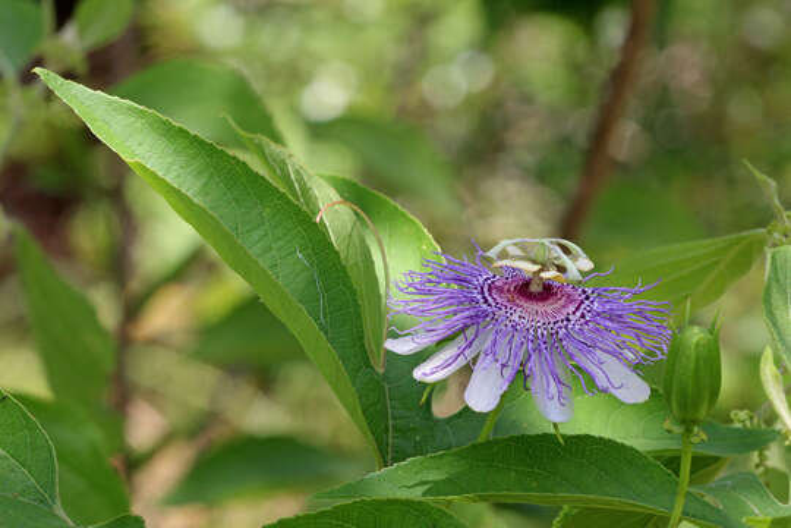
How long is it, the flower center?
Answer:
2.3 centimeters.
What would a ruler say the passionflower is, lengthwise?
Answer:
6.8 centimeters.
